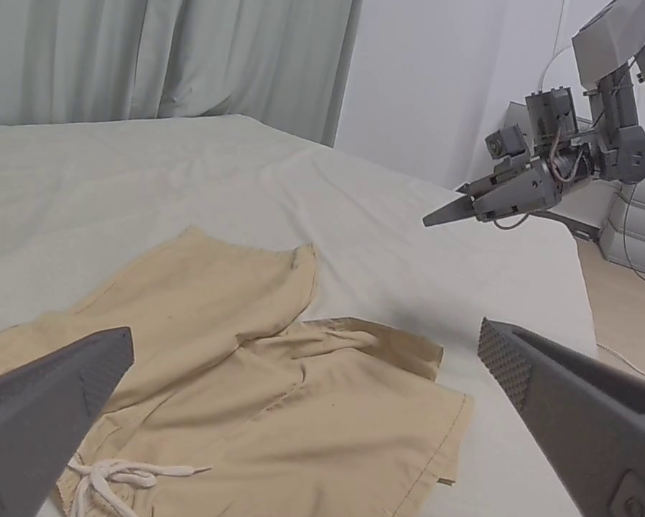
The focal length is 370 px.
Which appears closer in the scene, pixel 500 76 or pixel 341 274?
pixel 341 274

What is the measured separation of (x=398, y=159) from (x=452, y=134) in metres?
0.37

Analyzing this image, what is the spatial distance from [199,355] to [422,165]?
214.5cm

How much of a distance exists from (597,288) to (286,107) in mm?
1953

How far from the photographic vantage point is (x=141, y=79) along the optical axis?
3.722 feet

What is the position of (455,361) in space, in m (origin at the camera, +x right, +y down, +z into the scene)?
(0.171, 0.138, 0.485)

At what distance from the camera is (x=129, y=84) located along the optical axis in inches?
44.03

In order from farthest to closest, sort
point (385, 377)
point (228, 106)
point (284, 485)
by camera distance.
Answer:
point (228, 106), point (385, 377), point (284, 485)

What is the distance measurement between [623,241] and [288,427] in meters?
2.53

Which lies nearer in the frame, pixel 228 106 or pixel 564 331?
pixel 564 331

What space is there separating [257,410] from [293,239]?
0.38 meters

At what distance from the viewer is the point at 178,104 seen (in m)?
1.33

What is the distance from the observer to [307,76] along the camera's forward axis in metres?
1.88

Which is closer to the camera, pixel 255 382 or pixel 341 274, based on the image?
pixel 255 382

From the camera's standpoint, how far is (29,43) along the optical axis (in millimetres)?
768

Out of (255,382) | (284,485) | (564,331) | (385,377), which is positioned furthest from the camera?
(564,331)

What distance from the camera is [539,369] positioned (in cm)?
8.9

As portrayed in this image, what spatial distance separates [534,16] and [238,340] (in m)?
2.66

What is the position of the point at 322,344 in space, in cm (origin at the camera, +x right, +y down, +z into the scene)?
(0.0, 10.2, 45.4)

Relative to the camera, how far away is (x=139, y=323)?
37.7 centimetres

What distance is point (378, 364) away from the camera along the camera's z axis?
442 mm

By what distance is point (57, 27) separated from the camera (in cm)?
79.2

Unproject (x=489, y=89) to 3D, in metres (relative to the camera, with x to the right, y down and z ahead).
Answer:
(1.142, -1.061, 2.193)
